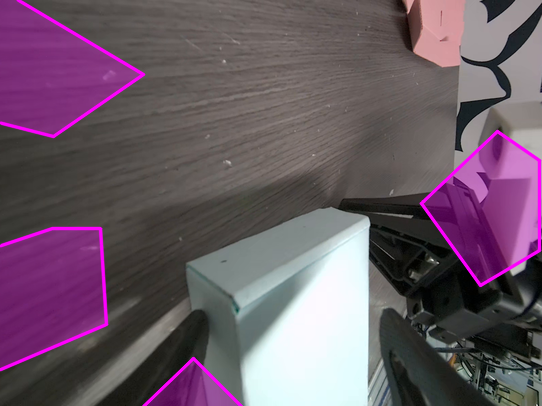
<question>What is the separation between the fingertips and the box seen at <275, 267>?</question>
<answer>0.023 m</answer>
